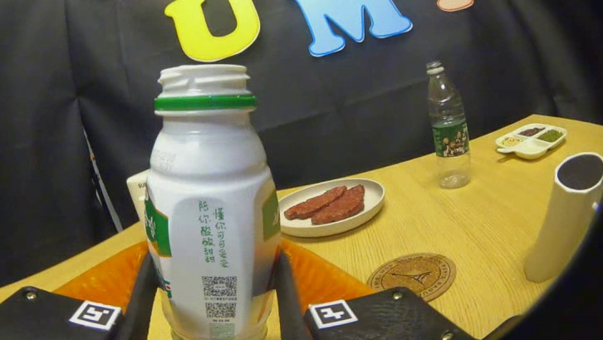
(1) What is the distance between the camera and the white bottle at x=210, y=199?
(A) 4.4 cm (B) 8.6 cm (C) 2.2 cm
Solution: B
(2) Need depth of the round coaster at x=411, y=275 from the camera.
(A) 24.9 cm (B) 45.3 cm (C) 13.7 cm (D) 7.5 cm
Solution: A
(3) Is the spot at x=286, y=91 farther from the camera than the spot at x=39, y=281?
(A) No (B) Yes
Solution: B
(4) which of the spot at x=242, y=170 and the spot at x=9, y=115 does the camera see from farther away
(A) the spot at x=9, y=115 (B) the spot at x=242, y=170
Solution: A
